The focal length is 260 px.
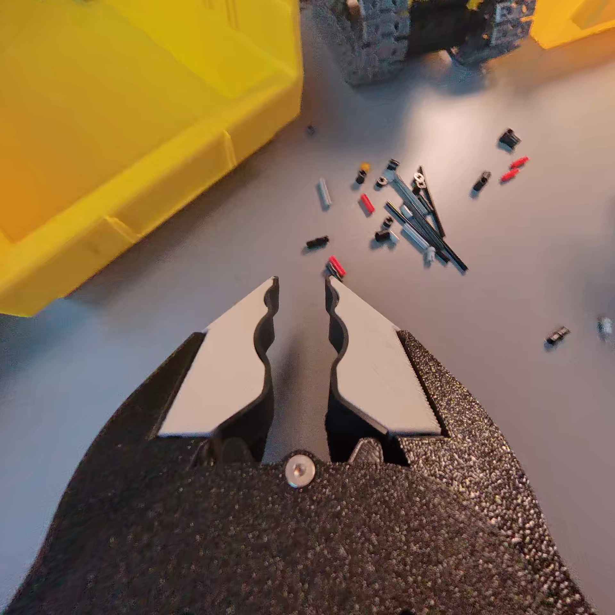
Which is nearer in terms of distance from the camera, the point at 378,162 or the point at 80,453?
the point at 80,453

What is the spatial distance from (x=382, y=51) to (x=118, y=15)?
0.766ft

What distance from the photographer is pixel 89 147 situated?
0.19 meters

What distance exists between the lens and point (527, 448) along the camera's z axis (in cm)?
15.8

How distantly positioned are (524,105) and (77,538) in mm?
382

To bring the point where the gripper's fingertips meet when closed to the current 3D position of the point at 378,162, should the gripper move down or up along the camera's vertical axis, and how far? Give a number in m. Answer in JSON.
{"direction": "up", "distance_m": 0.103}

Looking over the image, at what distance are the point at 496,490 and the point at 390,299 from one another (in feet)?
0.44

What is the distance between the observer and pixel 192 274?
17.2 cm

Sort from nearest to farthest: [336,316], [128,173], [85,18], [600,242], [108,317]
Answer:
[336,316], [128,173], [108,317], [600,242], [85,18]

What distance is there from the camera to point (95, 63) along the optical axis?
21.1cm

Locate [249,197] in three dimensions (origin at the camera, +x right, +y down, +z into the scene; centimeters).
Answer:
(-4.3, -8.2, 19.1)

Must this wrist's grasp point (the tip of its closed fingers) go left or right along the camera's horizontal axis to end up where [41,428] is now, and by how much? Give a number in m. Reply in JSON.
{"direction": "left", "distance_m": 0.145}

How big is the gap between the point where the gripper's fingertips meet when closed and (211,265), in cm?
7.0

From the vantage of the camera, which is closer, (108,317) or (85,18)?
(108,317)

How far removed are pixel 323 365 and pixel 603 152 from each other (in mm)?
313

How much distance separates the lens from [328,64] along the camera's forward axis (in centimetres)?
23.4

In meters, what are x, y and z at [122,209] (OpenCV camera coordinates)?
(-0.092, -0.049, 0.129)

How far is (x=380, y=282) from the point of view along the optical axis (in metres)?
0.18

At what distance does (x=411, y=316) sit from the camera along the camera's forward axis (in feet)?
0.57

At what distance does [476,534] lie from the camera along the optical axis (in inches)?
1.73

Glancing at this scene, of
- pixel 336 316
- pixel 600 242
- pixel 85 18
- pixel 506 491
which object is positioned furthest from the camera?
pixel 85 18

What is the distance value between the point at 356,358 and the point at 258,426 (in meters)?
0.04

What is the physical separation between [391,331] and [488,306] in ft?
0.42

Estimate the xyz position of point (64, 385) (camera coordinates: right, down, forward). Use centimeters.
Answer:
(-13.9, 4.5, 14.8)

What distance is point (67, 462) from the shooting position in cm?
13.8

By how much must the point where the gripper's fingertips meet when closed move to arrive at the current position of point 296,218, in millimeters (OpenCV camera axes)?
(-8, -51, 37)

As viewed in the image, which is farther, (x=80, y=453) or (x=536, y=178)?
(x=536, y=178)
